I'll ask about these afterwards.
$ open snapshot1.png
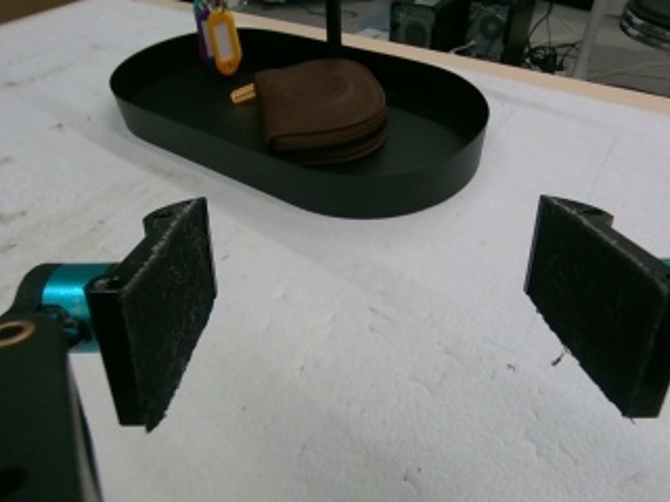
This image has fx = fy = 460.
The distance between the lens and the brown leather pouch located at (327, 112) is 11.4 inches.
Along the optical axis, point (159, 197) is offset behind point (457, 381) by 3.9 inches.
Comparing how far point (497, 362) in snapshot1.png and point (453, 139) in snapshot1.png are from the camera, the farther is point (453, 139) in snapshot1.png.
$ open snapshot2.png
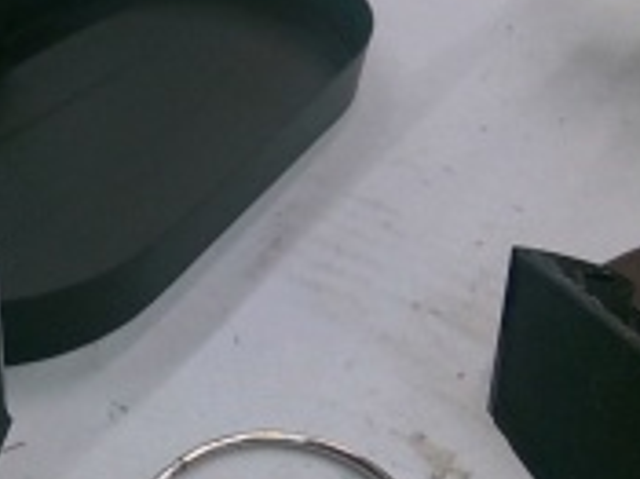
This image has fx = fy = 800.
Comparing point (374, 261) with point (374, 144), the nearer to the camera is point (374, 261).
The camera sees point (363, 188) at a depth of 13.1 inches.
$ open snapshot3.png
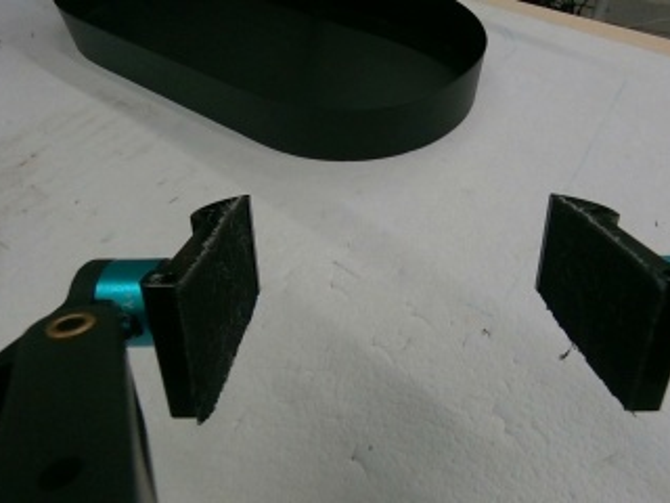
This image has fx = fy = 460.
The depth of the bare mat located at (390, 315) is 6.6 inches.
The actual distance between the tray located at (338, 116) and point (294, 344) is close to 4.1 inches.
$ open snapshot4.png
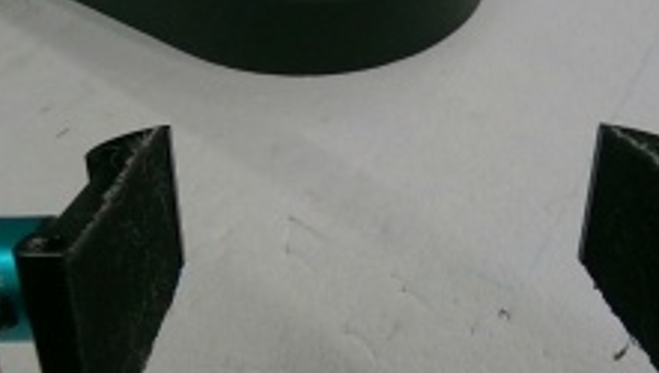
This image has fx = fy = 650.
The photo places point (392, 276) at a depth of 6.8 inches.
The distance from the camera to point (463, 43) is 9.5 inches.
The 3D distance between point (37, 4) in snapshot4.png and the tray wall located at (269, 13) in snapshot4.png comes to 4.3 inches.
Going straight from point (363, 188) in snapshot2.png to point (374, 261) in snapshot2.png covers 1.7 inches.
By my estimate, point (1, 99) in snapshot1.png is 15.7 inches from the camera.
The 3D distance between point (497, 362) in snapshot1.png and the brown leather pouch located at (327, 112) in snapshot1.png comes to 7.2 inches.
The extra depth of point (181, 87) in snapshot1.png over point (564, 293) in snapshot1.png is 11.6 inches.
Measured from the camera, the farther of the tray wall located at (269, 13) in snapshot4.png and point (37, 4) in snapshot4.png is point (37, 4) in snapshot4.png.
